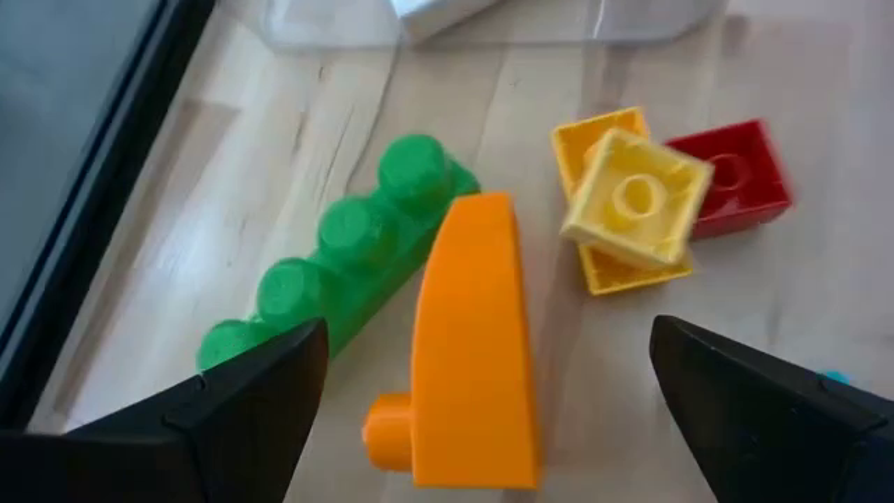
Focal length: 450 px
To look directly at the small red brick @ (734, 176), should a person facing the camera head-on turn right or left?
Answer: Left.
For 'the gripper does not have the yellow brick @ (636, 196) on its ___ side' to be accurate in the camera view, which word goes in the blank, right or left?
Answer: Left.
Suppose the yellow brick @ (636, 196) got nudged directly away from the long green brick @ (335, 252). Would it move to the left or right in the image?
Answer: Right.
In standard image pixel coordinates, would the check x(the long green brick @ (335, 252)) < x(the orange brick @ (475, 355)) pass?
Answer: Yes.
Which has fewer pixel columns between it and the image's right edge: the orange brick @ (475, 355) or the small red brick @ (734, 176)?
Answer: The small red brick.
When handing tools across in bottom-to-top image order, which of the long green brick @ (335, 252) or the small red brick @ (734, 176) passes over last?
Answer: The small red brick.
